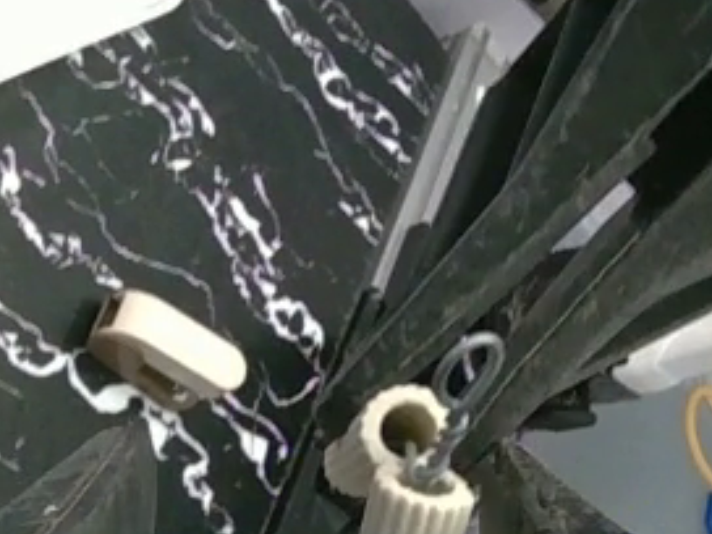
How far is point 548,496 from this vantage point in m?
0.114

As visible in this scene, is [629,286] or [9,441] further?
[9,441]

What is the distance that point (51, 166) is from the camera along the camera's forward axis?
19.71 inches

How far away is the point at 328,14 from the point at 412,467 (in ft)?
1.966

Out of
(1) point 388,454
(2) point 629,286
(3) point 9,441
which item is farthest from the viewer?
(3) point 9,441

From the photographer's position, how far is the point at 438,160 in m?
0.744

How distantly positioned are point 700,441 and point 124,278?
23.14 inches

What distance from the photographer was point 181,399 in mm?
513

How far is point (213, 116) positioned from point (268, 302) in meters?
0.101

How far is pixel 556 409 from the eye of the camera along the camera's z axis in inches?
22.07

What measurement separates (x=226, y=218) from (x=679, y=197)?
451 mm

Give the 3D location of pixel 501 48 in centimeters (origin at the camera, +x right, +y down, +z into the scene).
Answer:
(10.4, -15.6, 82.3)

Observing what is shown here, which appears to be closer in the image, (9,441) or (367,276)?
(9,441)

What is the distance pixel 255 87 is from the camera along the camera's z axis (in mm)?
621

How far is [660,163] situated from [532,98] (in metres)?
0.044

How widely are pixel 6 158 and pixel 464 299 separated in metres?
0.379

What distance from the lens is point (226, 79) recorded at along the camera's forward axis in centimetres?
60.5

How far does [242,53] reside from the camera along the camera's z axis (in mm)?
620

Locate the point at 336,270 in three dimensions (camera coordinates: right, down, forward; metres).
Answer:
(-0.011, 0.003, 0.638)

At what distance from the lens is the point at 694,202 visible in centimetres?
14.0

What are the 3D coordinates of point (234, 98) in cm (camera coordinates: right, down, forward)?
(-6.5, -9.0, 60.6)

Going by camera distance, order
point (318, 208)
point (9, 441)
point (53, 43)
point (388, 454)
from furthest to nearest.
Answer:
point (318, 208) > point (53, 43) > point (9, 441) > point (388, 454)

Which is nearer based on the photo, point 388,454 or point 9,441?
point 388,454
